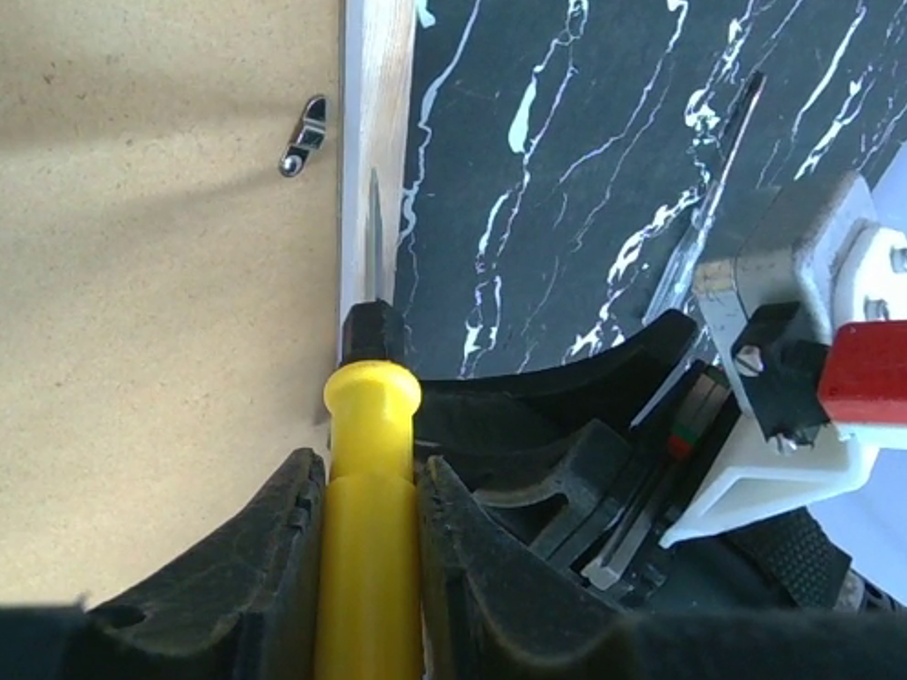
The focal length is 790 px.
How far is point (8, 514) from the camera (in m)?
0.229
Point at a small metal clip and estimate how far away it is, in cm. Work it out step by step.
Position in the image: (306, 143)
Edges: (289, 176), (325, 100)
Apparent span = sqrt((325 - 289)**2 + (176 - 100)**2) = 84 px
Physical span ~ 2.1 cm
Distance from the camera = focal length * physical span / apparent span = 790 * 2.1 / 84 = 19.8 cm
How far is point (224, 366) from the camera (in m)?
0.242
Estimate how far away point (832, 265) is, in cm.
15.0
